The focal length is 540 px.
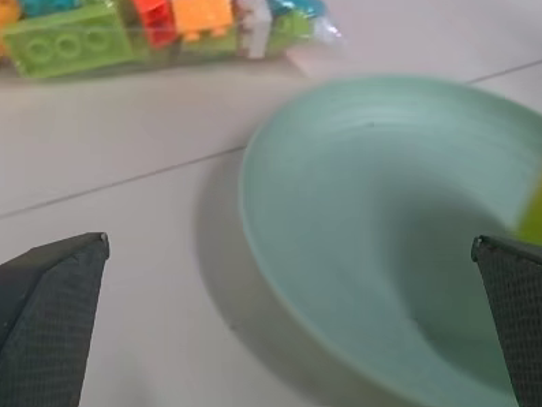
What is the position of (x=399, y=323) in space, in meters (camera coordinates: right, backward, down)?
(0.050, -0.212, 0.047)

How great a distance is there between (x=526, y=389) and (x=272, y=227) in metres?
0.15

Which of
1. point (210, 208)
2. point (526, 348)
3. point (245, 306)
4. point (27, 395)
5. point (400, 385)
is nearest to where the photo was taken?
point (27, 395)

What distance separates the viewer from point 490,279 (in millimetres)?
99

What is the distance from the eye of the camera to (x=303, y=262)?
0.737 ft

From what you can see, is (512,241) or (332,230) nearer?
(512,241)

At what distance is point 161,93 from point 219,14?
0.177ft

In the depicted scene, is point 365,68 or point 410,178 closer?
point 410,178

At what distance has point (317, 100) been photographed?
28.2cm

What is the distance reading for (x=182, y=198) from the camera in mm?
250

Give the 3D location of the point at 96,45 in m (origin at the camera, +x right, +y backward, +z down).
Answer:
(-0.095, -0.290, -0.086)

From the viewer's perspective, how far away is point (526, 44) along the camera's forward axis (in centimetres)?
39.1

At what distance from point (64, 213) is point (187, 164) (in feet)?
0.21

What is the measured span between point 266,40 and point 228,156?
0.08 m

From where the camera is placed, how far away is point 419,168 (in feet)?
0.92

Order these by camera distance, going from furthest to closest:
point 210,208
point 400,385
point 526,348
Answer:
1. point 210,208
2. point 400,385
3. point 526,348

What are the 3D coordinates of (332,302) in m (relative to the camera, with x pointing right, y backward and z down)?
(0.024, -0.213, 0.039)

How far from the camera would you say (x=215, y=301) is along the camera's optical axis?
0.21m

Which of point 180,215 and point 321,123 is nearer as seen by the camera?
point 180,215

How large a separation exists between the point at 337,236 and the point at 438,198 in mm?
62

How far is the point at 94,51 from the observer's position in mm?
289

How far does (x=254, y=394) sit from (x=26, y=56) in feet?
0.71

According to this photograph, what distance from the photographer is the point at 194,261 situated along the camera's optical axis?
226 mm
